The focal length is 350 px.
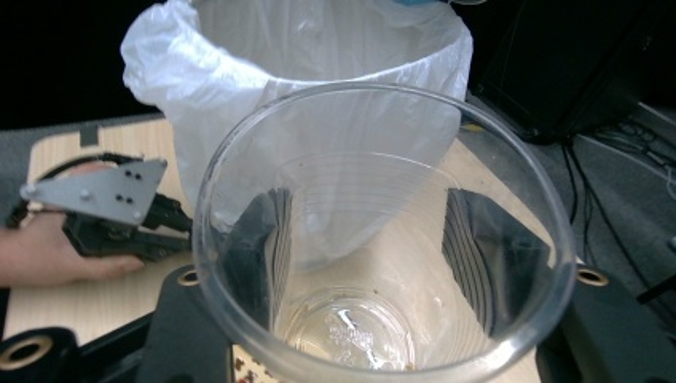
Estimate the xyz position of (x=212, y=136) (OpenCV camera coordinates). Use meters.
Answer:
(-0.077, -0.034, 0.214)

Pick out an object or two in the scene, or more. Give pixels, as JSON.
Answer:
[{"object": "cup", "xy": [383, 198]}]

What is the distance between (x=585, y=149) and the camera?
1.66 metres

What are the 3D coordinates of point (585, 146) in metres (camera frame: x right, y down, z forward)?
(1.213, -0.220, 1.678)

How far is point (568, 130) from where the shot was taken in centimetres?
155.7

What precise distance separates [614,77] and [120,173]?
68.17 inches

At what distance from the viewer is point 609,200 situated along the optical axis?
1.44m

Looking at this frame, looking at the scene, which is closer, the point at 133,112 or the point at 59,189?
the point at 59,189

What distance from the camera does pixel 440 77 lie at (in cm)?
23.3

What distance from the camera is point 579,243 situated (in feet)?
4.15

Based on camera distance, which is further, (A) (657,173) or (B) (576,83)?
(A) (657,173)

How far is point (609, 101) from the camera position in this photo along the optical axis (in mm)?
1535

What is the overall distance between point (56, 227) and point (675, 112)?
8.066 feet

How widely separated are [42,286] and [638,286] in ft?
5.14

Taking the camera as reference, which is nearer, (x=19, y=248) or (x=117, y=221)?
(x=117, y=221)

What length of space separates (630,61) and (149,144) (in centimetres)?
167.5

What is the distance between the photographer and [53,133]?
1.29 metres

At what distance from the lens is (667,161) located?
166.8 cm
